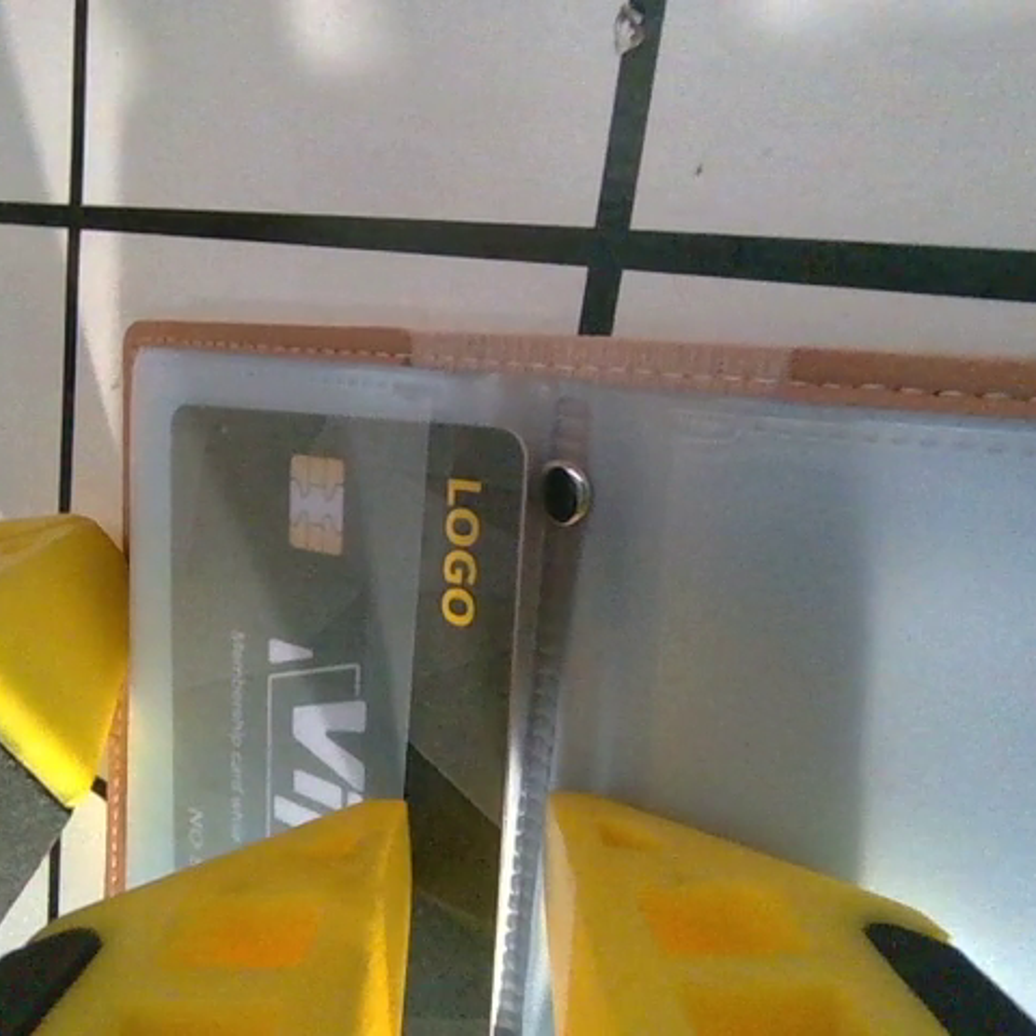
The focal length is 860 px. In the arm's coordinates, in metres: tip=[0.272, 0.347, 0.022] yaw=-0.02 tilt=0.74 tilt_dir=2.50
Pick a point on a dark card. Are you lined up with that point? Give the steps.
Dark card: pixel (348, 626)
Where the gripper would land, going straight down: (501, 824)
Error right in the picture ≈ -0.020 m
Error up in the picture ≈ 0.022 m
Picture right, in the arm's axes = (cos(yaw), sin(yaw)) = (cos(-0.02), sin(-0.02)) = (1.000, -0.020)
Picture up, in the arm's axes = (-sin(yaw), cos(yaw)) = (0.020, 1.000)
Move = error right * picture right + error up * picture up = -0.020 * (1.000, -0.020) + 0.022 * (0.020, 1.000) = (-0.020, 0.022) m
New position = tip + move = (0.272, 0.347) + (-0.020, 0.022) = (0.252, 0.369) m
Length of the move = sqrt((-0.020)^2 + 0.022^2) = 0.030 m
Lined up (within 0.02 m)? 0.030 >= 0.02, so no
